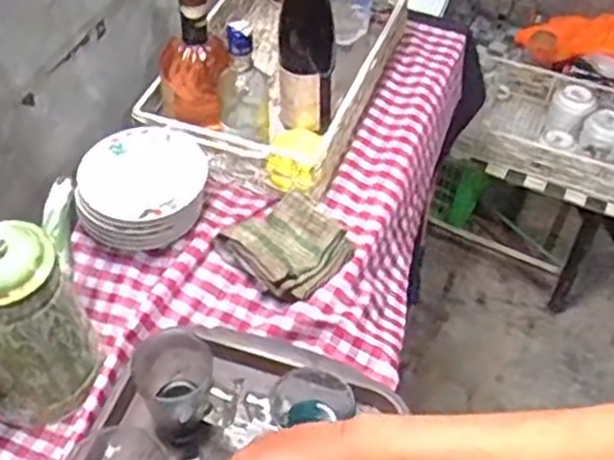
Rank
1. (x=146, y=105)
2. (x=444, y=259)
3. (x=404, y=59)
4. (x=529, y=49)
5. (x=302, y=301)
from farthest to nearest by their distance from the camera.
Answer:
(x=444, y=259), (x=529, y=49), (x=404, y=59), (x=146, y=105), (x=302, y=301)

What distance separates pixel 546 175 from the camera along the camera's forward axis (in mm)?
1508

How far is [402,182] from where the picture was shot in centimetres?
98.2

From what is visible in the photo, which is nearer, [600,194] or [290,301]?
[290,301]

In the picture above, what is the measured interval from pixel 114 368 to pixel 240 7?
0.641 m

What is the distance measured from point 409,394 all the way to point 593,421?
1143 mm

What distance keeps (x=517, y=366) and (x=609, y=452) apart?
1.321 meters

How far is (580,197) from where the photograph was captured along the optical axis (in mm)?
1514

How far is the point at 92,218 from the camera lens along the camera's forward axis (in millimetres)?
837

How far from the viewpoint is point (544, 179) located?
1.518 meters

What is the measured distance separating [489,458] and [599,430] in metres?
0.067

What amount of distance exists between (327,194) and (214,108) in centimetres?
17.8

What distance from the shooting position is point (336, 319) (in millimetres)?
833

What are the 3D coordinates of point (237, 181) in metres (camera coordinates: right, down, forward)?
(-0.089, -0.063, 0.952)

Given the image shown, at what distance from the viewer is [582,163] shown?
145.2cm

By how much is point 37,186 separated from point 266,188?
28.3 centimetres

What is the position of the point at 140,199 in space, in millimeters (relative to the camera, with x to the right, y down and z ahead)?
(-191, -36, 844)

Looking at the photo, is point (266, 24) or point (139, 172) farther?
point (266, 24)

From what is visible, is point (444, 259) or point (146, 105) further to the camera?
point (444, 259)

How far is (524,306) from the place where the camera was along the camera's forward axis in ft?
6.120

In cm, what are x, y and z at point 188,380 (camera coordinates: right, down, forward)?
(-12.2, 15.4, 76.6)

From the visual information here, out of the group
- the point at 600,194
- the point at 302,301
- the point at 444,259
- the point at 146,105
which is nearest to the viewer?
the point at 302,301

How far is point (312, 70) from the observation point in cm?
96.5
